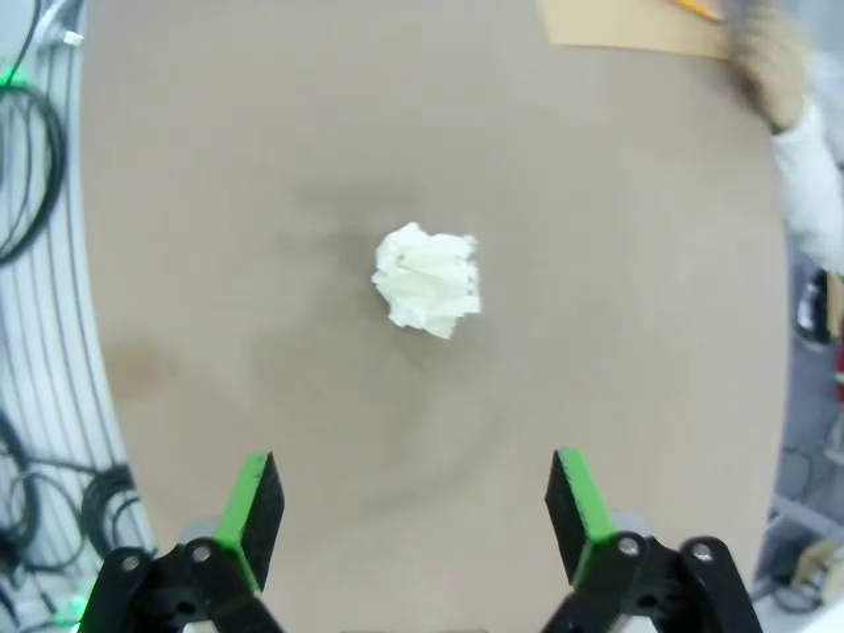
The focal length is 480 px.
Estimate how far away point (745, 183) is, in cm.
35.1
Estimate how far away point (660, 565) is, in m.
0.09
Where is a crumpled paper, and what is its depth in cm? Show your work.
Position in the image: (425, 280)
Edges: (375, 267), (479, 292)
Apparent size = √((479 - 375)² + (292 - 267)²) = 107 px
Real size ≈ 6.7 cm
Depth = focal length × real size / apparent size = 480 × 6.7 / 107 = 30.1 cm
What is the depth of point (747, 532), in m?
0.41
